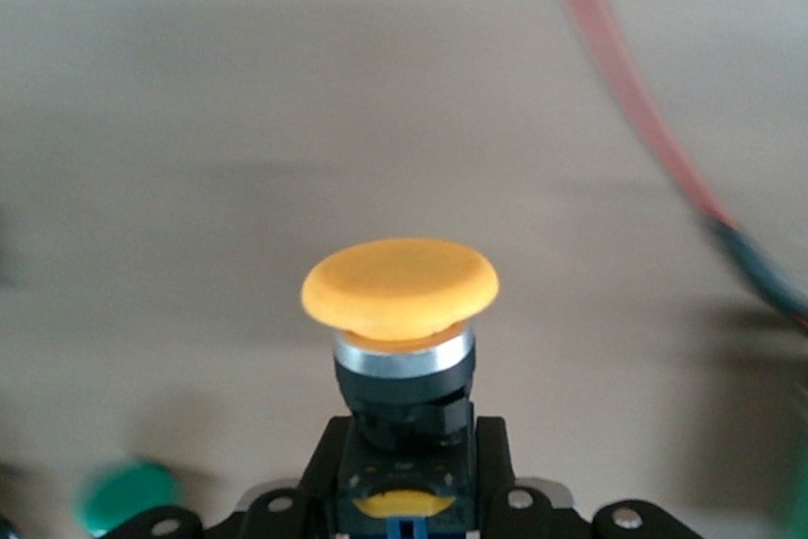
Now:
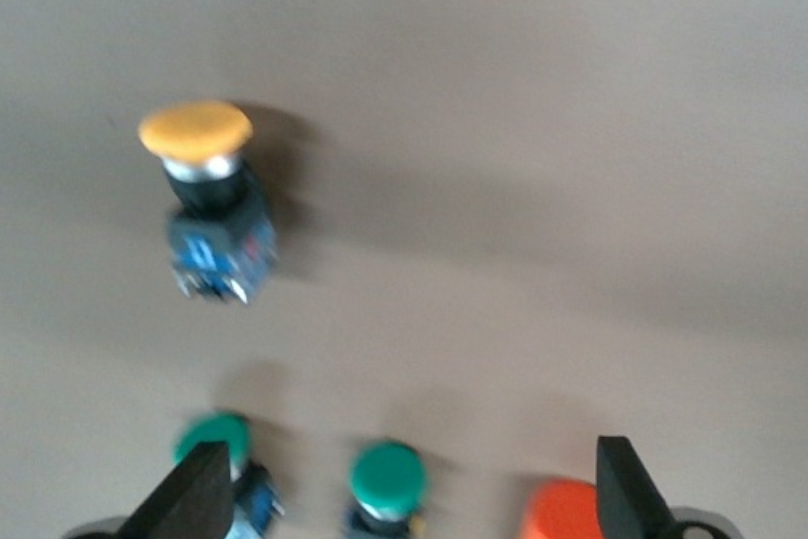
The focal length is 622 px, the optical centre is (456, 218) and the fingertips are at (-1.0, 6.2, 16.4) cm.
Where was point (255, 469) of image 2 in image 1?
out of view
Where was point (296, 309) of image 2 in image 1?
[1, 323]
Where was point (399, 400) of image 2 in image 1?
[136, 412]
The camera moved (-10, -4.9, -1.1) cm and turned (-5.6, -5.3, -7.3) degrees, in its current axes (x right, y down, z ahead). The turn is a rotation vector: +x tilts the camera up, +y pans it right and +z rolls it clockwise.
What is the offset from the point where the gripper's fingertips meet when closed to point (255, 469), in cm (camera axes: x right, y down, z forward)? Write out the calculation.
Match in image 1: out of view, so can't triangulate
Depth by eye ≈ 34.9 cm
Right of the camera ≈ -11.4 cm
Down from the camera ≈ 14.2 cm
Offset = (right, down, depth) - fingertips = (-11.4, 14.2, 34.9) - (-1.0, 6.2, 16.4) = (-10.4, 8.0, 18.5) cm
Would the fingertips close on that exact spot? no
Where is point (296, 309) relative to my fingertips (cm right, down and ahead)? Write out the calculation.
Match in image 1: (1, 323)
Lens distortion: small
Without the rotation = (1, 323) rotated by (5.6, 5.3, 7.3) degrees = (81, 206)
Disparity in x = 81 - 296 = -215 px
Pixels from centre = 81 - 456 = -375 px
Depth = (focal length · move right - pixels from centre · move ahead) / disparity = (622 · (-10) - (-375) · (-1.1)) / (-215) = (-6220 - 412.5) / (-215) = -6632.5 / (-215) = 30.8 cm
Right of the camera = (x - centre x) · depth / focal length = (296 - 456) · 30.8 / 622 = -7.9 cm
Down from the camera = (y - centre y) · depth / focal length = (309 - 218) · 30.8 / 622 = 4.5 cm
Offset = (right, down, depth) - fingertips = (-7.9, 4.5, 30.8) - (-1.0, 6.2, 16.4) = (-6.9, -1.7, 14.4) cm
Would the fingertips close on that exact spot? no
